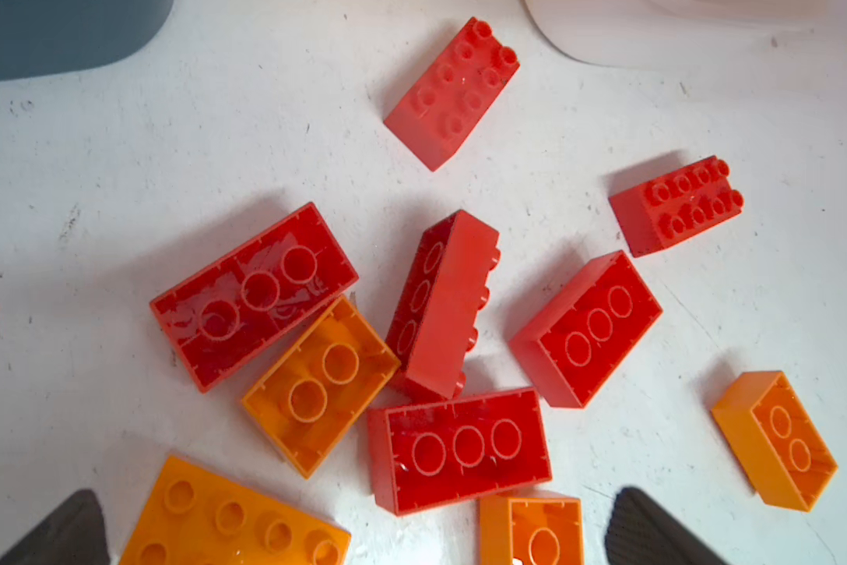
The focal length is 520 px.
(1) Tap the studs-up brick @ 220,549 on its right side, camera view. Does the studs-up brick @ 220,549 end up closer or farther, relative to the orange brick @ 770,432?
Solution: Farther
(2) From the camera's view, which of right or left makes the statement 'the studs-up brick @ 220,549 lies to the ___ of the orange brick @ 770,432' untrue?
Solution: Right
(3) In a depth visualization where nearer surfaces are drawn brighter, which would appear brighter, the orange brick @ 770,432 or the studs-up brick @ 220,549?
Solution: The studs-up brick
